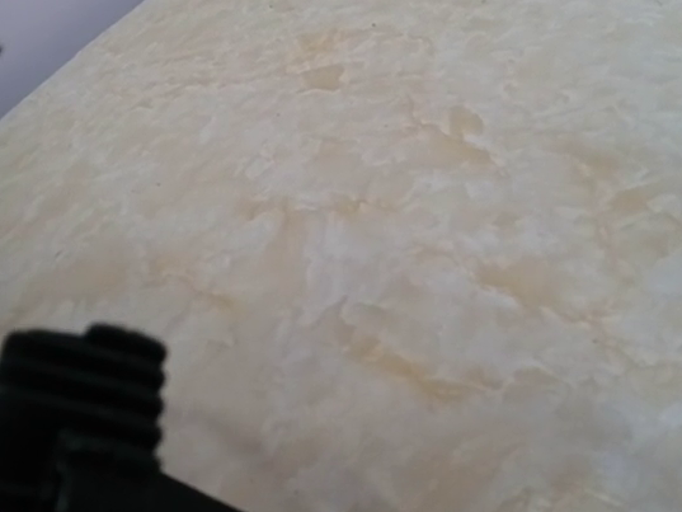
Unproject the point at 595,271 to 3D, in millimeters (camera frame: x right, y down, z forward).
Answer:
(95, 5, 232)

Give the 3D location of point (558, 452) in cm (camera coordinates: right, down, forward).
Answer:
(6.9, 6.2, 19.3)

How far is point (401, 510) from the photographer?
20.0 cm

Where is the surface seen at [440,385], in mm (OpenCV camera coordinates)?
(35, 46, 225)

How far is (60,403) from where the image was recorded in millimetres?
79

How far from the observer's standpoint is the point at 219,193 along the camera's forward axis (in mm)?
348

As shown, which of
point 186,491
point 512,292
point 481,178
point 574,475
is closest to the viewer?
point 186,491

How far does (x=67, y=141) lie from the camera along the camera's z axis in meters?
0.467

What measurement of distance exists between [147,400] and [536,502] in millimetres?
142

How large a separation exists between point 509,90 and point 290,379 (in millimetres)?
182

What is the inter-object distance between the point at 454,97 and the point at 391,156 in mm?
50

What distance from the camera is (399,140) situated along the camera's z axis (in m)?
0.323

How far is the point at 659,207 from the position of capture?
0.240 metres

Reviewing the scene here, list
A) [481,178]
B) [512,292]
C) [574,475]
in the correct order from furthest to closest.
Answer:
[481,178]
[512,292]
[574,475]

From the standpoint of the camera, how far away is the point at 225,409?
0.251 metres

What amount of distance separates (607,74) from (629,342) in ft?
0.506

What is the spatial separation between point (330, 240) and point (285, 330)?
0.049 meters

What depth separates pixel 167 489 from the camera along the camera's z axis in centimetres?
15.3

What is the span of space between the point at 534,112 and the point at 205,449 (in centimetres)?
21.3

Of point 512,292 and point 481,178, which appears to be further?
point 481,178

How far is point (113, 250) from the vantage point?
0.350 metres

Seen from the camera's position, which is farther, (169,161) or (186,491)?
(169,161)
